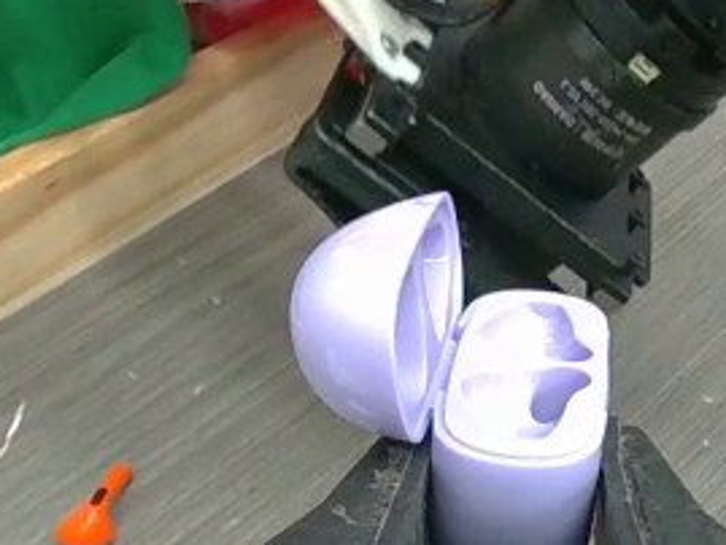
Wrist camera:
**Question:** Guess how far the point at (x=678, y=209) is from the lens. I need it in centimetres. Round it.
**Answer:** About 42 centimetres

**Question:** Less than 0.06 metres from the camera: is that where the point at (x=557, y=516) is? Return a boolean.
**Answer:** False

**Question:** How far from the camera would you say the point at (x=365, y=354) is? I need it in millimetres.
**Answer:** About 118 millimetres

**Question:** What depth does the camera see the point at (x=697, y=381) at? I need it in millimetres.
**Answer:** About 356 millimetres

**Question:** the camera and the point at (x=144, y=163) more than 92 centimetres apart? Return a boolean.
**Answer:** False

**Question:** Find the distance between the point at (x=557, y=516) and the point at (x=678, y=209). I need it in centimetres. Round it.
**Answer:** About 33 centimetres

